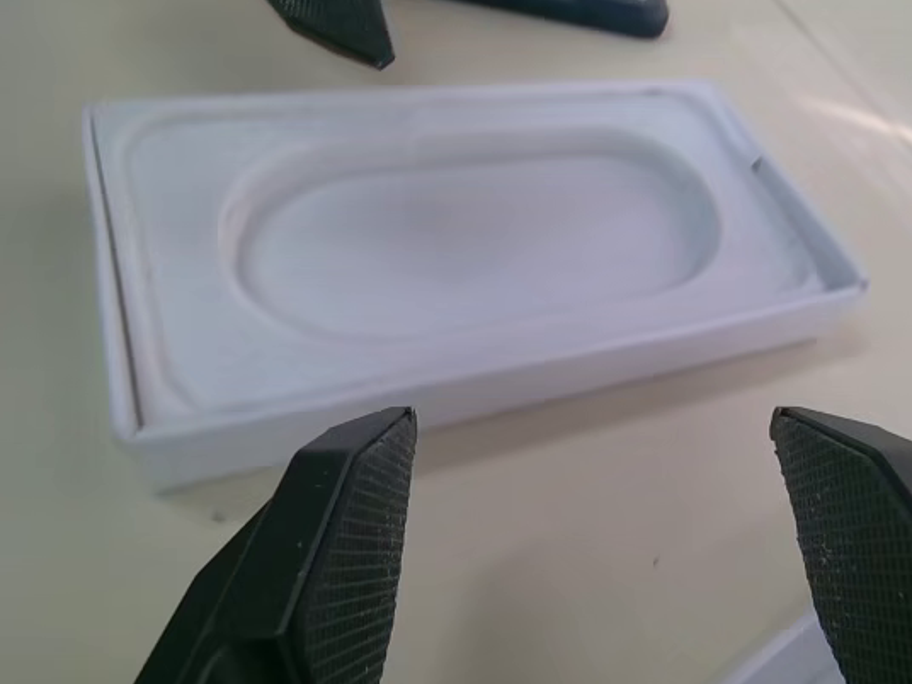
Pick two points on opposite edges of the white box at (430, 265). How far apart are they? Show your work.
Real span: about 18.1 cm
Endpoints: (102, 299), (823, 225)
Span in pixels = sqrt((823 - 102)^2 + (299 - 225)^2) = 725 px
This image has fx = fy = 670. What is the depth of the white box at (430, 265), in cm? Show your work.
Distance = focal length * real span / span in pixels = 670 * 18.1 / 725 = 16.7 cm
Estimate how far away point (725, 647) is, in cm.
13.7
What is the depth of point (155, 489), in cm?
13.0
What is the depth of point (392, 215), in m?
0.177
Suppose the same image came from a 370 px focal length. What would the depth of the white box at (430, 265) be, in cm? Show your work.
Distance = focal length * real span / span in pixels = 370 * 18.1 / 725 = 9.2 cm
